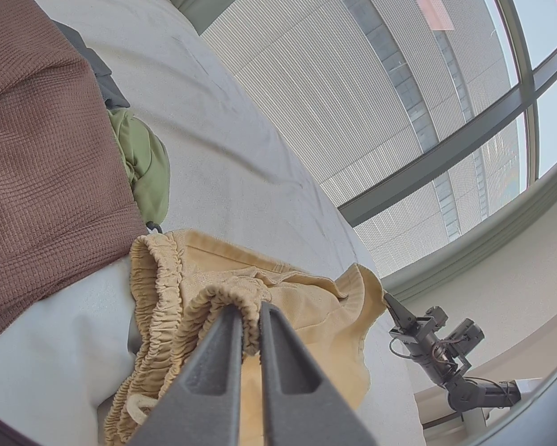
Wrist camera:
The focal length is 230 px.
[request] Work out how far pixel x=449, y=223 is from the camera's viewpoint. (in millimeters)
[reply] 1634 millimeters.
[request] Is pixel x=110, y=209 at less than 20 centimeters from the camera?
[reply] Yes.
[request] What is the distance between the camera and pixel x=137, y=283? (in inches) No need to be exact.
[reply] 5 inches.
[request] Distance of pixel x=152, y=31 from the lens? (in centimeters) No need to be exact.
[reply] 37 centimeters.
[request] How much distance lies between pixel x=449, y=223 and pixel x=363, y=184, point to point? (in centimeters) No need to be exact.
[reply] 89 centimeters.
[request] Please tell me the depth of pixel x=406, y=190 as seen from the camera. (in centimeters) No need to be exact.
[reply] 132 centimeters.
